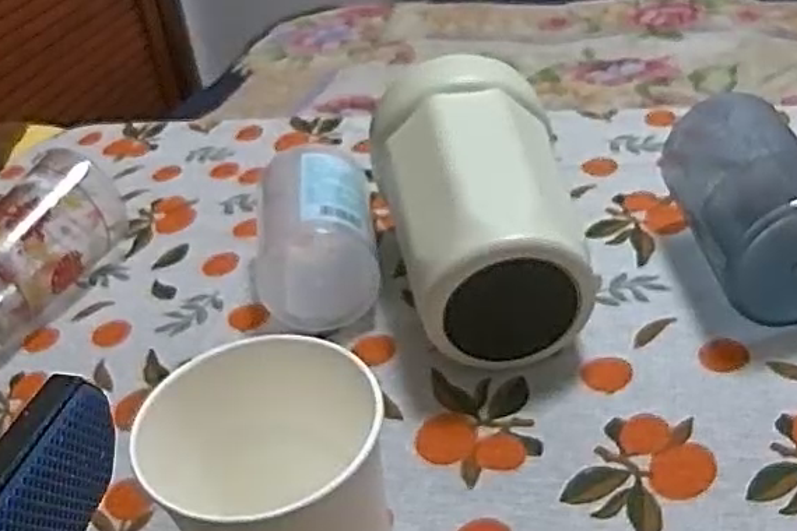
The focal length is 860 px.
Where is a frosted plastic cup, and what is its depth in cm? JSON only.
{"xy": [318, 241], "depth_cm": 35.7}
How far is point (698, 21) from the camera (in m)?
1.405
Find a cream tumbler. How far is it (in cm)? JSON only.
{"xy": [485, 213], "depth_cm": 32.3}
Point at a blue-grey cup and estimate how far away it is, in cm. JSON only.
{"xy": [758, 206], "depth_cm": 33.0}
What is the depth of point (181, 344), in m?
0.378
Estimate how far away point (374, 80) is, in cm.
130.0
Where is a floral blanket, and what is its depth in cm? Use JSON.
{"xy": [702, 52], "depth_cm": 128.6}
